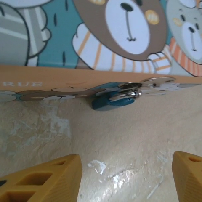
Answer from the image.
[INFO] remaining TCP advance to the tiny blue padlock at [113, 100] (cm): 3
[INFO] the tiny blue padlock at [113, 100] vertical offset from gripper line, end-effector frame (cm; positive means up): 2
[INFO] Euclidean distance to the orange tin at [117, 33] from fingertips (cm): 7
